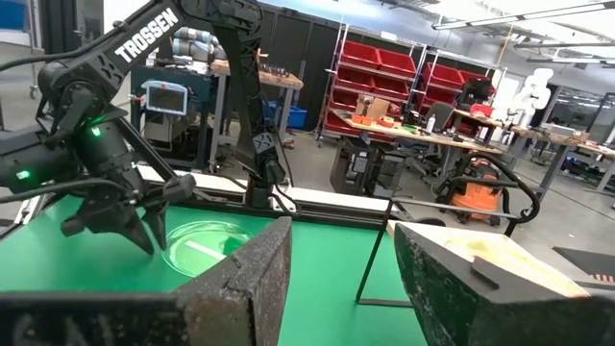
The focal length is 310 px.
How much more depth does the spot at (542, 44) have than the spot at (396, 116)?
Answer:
Seen from the camera, the spot at (542, 44) lies further off than the spot at (396, 116) by about 1.19 m.
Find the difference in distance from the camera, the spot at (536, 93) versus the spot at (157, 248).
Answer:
The depth gap between the spot at (157, 248) and the farther spot at (536, 93) is 2.37 m.
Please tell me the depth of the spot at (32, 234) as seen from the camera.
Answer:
The range from the camera to the spot at (32, 234) is 0.46 m.
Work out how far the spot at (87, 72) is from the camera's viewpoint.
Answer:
The distance between the lens and the spot at (87, 72) is 0.35 m.
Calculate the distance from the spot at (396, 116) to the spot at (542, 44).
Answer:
In the real scene, the spot at (396, 116) and the spot at (542, 44) are separated by 3.03 m, point to point.
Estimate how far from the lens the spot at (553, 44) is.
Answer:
In camera coordinates, the spot at (553, 44) has a depth of 4.44 m.
